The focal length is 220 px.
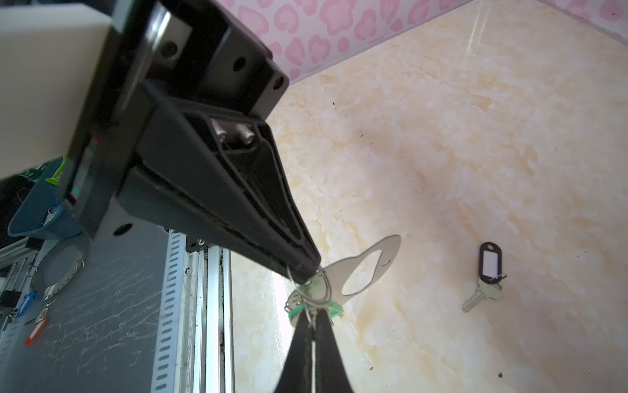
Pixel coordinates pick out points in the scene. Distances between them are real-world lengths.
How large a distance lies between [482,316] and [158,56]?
0.344 meters

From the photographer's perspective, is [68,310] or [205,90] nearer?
[205,90]

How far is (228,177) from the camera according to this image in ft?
0.258

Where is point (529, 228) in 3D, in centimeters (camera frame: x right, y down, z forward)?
(27.0, 3.5, 27.2)

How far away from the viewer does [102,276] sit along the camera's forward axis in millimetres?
432

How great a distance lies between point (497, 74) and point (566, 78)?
89mm

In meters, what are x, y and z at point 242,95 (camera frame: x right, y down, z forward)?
(-0.035, -0.047, 0.109)

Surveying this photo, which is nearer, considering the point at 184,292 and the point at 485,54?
the point at 184,292

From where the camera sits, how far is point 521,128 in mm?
332

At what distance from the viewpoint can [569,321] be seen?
0.226 meters

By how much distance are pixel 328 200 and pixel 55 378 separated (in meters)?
0.528

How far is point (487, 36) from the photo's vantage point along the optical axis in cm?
43.6

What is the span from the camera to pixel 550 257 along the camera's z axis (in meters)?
0.253

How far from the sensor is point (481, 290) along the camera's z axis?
0.257 metres

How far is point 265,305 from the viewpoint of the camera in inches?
12.71

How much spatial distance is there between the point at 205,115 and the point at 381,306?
28.4 centimetres

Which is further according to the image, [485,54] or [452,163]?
[485,54]

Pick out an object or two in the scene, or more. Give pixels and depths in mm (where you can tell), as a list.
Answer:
- black key (489,265): 264 mm
- keyring (385,246)
